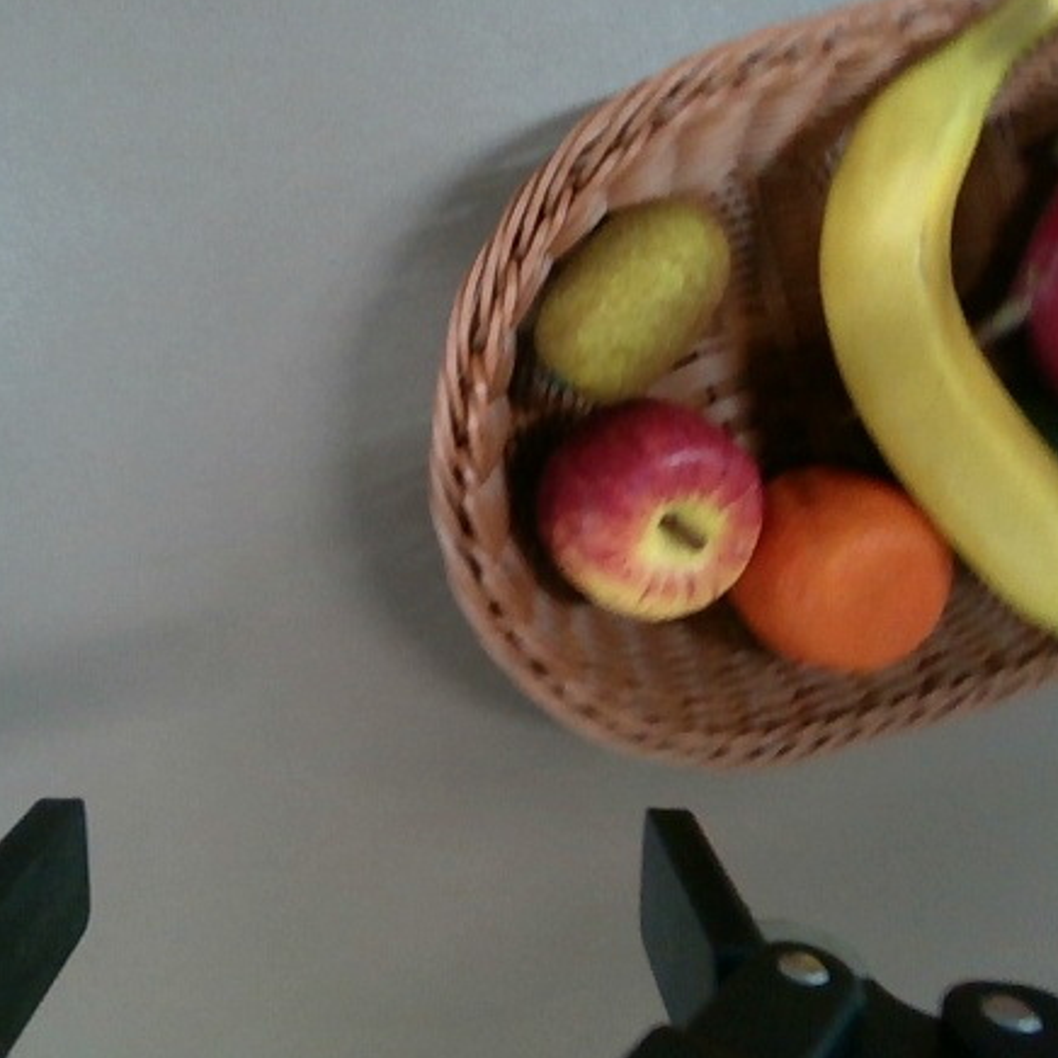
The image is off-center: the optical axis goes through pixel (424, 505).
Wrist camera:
Express the location of the banana relative to the camera as a 3D vector in centimeters, with the axes being x right, y down, z forward.
16.2, -2.6, 29.2
Find the apple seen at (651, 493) in the camera frame (x right, y down, z forward) and report its coordinates in centimeters.
6.9, -0.4, 28.8
